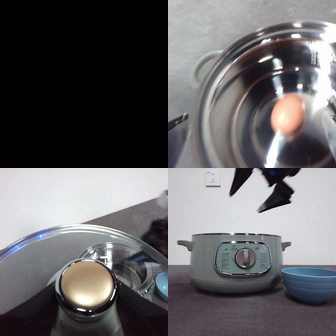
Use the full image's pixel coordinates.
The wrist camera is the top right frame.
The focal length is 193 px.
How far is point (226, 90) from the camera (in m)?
0.256
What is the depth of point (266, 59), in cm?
28.4
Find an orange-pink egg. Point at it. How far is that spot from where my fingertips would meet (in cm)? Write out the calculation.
Where the fingertips would meet: pixel (258, 119), depth ≈ 13.4 cm
Orange-pink egg: pixel (288, 113), depth ≈ 25.6 cm
Ahead = object depth - fingertip depth = 25.6 - 13.4 = 12.2 cm
Right of the fingertips ≈ 4.0 cm
Down from the fingertips ≈ 1.6 cm
Total distance = sqrt(ahead^2 + right^2 + down^2) = sqrt(12.2^2 + 4.0^2 + 1.6^2) = 12.9 cm
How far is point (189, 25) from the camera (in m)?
0.520
